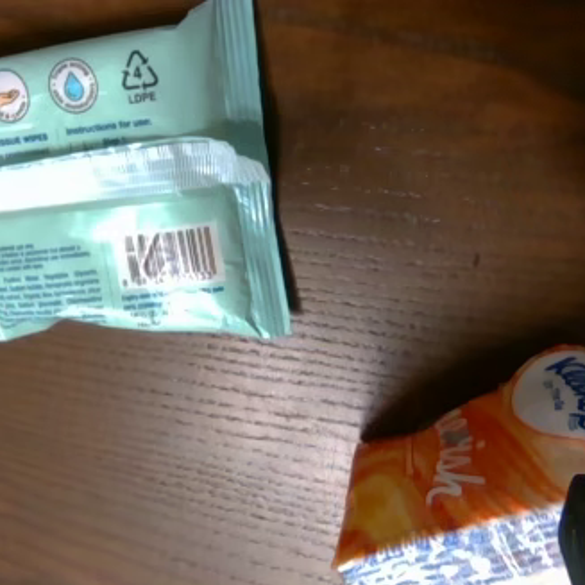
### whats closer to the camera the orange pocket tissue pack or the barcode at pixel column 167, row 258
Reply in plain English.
The orange pocket tissue pack, by the look of it.

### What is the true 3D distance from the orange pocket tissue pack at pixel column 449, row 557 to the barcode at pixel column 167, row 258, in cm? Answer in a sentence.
They're about 9.7 cm apart.

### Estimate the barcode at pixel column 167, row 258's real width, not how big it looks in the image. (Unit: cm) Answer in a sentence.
My estimate is 1.5 cm.

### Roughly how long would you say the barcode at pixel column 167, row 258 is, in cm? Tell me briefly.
Around 2.8 cm, longest side.

